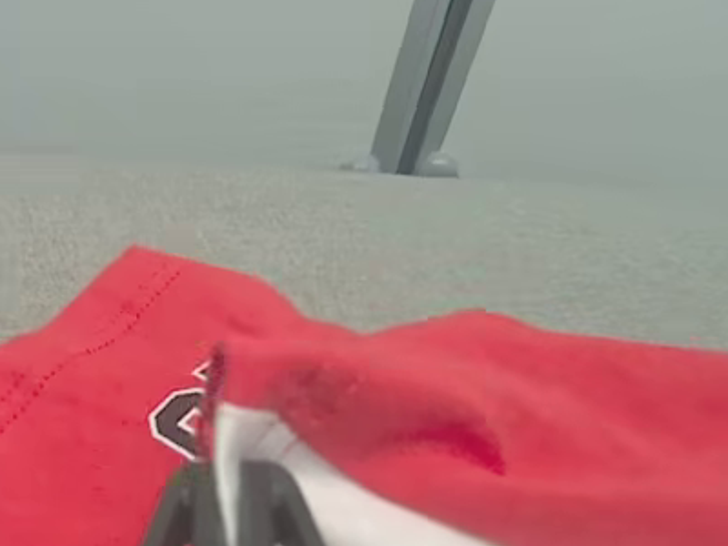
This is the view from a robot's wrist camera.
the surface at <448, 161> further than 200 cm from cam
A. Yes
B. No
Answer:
B
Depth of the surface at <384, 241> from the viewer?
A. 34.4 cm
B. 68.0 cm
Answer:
A
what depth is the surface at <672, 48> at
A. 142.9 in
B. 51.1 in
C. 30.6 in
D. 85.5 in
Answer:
C
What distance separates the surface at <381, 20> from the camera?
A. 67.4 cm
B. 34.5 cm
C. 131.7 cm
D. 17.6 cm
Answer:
A
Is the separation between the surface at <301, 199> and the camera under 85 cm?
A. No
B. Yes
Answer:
B
